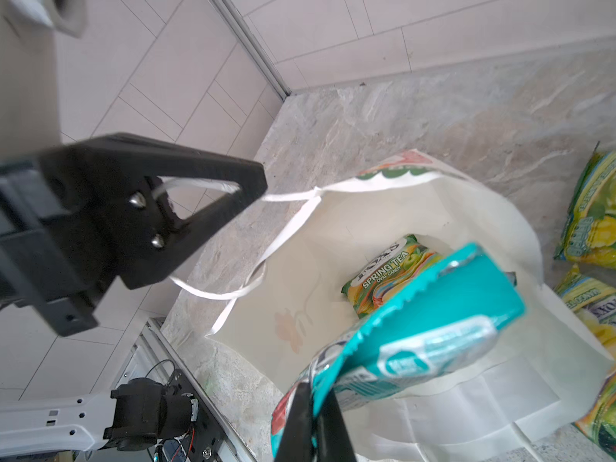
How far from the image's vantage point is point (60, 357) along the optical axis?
0.583m

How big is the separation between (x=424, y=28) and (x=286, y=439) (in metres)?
0.630

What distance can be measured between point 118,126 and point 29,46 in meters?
0.578

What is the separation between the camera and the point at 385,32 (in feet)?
1.772

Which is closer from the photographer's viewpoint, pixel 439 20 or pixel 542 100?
pixel 542 100

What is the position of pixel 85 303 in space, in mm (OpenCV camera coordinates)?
(-93, 29, 109)

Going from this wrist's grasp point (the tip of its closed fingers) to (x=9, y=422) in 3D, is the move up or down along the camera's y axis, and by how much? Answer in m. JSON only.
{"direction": "down", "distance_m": 0.153}

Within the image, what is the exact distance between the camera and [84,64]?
1.761 ft

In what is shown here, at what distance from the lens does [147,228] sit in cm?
12.7

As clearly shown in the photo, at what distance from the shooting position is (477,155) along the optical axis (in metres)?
0.394

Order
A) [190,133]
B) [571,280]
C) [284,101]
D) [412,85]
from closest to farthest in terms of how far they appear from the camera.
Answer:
[571,280] → [412,85] → [190,133] → [284,101]

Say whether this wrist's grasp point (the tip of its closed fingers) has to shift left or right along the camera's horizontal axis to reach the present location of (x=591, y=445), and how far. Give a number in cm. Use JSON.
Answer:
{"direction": "right", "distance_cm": 25.6}

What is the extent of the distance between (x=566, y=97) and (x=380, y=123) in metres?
0.273

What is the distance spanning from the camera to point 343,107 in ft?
2.055

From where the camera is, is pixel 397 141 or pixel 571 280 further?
pixel 397 141

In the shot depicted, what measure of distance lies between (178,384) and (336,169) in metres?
0.529

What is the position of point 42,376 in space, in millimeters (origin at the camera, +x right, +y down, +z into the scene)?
(-590, 302, 567)

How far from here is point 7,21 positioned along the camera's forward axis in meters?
0.102

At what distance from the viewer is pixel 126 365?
66.5 cm

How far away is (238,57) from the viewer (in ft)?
2.410

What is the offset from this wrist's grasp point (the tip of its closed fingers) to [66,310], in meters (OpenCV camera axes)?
(-0.095, -0.028, 0.011)

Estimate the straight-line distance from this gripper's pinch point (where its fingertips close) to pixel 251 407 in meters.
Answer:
0.405

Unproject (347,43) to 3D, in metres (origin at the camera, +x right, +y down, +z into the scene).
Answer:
(0.088, -0.387, 0.602)

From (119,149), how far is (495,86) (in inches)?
20.88

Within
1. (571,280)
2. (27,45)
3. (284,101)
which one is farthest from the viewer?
(284,101)

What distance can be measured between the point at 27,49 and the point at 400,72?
0.630 m

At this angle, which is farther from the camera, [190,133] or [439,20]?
[190,133]
